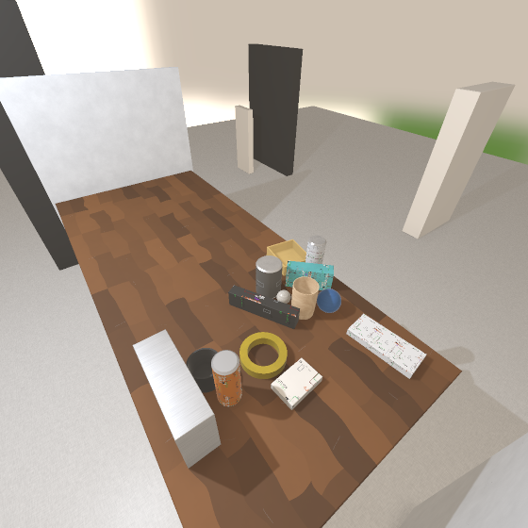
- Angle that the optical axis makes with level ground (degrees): 40°
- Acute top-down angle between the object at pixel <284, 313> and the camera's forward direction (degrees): 65°
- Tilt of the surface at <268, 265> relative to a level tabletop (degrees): 1°
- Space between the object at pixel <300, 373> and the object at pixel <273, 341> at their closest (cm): 1.2cm
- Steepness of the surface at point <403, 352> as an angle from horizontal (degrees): 0°
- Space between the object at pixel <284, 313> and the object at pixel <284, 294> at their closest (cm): 2.8cm
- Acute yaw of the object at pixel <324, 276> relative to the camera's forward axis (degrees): 82°
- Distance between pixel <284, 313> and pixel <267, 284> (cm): 10.3cm
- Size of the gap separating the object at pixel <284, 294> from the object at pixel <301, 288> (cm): 1.0cm
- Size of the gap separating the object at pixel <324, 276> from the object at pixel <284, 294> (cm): 4.4cm
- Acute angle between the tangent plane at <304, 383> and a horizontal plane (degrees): 0°
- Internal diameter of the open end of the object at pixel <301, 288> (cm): 6.4cm
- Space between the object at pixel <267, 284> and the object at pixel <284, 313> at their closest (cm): 3.1cm
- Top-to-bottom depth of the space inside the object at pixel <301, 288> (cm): 9.6cm
